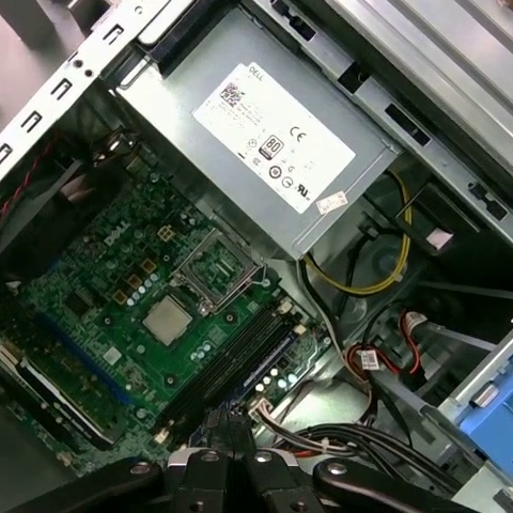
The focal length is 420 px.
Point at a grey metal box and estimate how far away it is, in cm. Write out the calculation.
Pixel: (168, 102)
Endpoints: (189, 54), (343, 203)
Span in the image = sqrt((343 - 189)^2 + (203 - 54)^2) = 214 px
Physical span ≈ 11.3 cm
Depth = focal length * physical span / span in the image = 420 * 11.3 / 214 = 22.2 cm
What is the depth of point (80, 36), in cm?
37.5
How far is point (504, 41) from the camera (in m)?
0.374
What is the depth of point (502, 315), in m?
0.243
